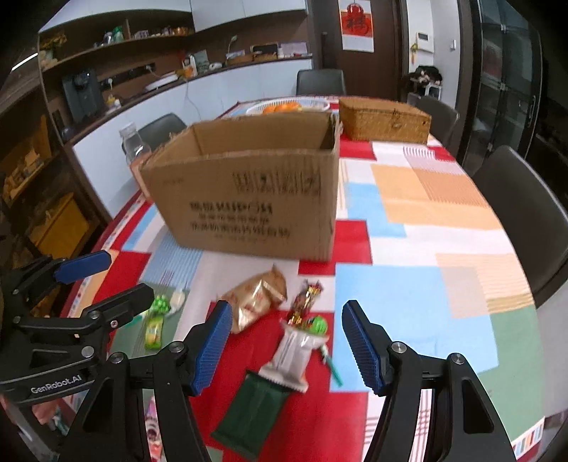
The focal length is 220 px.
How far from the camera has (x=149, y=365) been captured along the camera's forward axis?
6.5 cm

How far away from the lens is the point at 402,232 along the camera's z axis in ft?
0.977

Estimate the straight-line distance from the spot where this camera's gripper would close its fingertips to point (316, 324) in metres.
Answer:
0.090

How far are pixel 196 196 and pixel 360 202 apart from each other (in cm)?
25.8

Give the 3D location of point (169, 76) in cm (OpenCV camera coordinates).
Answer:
(-96.8, -138.3, 119.4)

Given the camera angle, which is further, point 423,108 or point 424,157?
point 423,108

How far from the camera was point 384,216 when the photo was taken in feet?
1.059

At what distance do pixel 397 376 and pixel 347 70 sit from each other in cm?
257.5

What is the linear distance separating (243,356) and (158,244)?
0.251m

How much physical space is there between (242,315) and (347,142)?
1.621 feet

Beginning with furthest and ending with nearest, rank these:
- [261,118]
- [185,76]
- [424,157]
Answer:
[185,76], [424,157], [261,118]

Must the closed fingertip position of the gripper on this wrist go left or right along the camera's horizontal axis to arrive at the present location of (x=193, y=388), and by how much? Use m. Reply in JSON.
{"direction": "left", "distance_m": 0.034}

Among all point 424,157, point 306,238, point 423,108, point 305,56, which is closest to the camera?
point 306,238

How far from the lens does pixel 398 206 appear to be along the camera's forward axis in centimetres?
33.6

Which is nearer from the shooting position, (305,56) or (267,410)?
(267,410)

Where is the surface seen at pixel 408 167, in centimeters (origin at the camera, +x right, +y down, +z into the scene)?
(27.4, -17.5, 41.9)

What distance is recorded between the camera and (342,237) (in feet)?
0.998

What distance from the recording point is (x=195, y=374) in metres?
0.065

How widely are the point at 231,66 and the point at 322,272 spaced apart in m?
2.120

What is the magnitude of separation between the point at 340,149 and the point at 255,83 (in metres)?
1.702

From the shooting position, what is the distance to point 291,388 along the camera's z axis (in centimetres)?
17.6

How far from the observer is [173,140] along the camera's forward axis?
267 millimetres

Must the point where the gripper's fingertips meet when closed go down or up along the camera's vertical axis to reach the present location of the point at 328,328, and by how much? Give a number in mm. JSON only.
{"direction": "down", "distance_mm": 53}

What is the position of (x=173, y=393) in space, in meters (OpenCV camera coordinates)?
(-0.036, 0.047, 0.051)

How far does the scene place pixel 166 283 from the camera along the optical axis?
0.928ft

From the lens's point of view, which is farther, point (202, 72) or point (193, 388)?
point (202, 72)

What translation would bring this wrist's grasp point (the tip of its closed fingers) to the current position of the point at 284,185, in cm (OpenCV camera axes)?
(-0.3, -9.1, 6.4)
